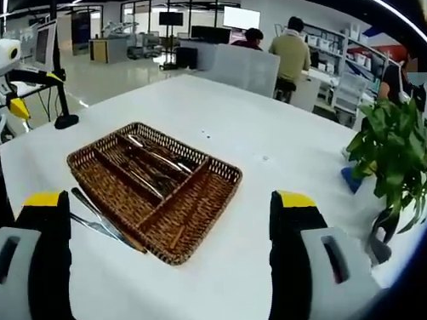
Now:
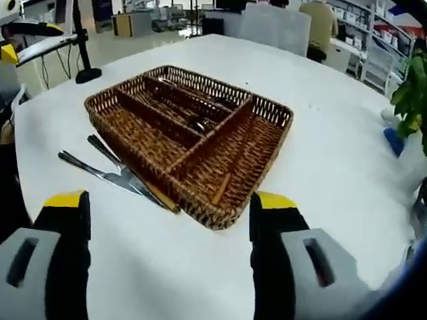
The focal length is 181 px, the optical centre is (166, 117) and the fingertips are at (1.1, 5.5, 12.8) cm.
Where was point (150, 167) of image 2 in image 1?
[124, 223]
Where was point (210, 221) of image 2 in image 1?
[168, 260]
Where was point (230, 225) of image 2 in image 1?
[183, 262]
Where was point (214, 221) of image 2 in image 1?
[171, 260]
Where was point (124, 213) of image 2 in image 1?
[106, 252]
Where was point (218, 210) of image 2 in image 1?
[173, 253]
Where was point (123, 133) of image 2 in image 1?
[101, 188]
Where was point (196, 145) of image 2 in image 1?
[158, 206]
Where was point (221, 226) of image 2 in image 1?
[176, 263]
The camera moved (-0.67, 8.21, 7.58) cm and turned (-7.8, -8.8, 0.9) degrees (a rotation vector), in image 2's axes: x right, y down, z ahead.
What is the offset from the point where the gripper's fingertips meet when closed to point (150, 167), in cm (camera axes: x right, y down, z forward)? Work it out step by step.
Same point in image 1: (124, 223)
Lens distortion: too large to triangulate
Estimated depth ≈ 21.9 cm
Right of the camera ≈ -2.0 cm
Down from the camera ≈ 6.2 cm
Offset = (right, down, depth) - fingertips = (-2.0, 6.2, 21.9) - (1.1, 5.5, 12.8) = (-3.1, 0.7, 9.1) cm
Would closing now pinch that exact spot? no
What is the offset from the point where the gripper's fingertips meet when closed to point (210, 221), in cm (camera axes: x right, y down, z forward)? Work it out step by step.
Same point in image 1: (168, 260)
Lens distortion: too large to triangulate
Estimated depth ≈ 17.9 cm
Right of the camera ≈ 5.1 cm
Down from the camera ≈ 12.1 cm
Offset = (right, down, depth) - fingertips = (5.1, 12.1, 17.9) - (1.1, 5.5, 12.8) = (4.0, 6.6, 5.1) cm
Would closing now pinch that exact spot? no
